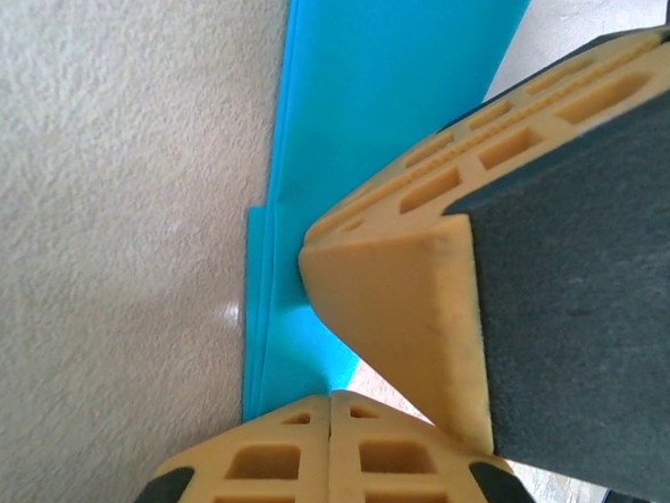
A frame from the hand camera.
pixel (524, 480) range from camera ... 19.1 cm.
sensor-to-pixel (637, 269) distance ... 4.6 cm.
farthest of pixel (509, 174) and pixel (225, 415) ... Pixel (225, 415).
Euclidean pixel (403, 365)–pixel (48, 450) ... 5.1 cm.
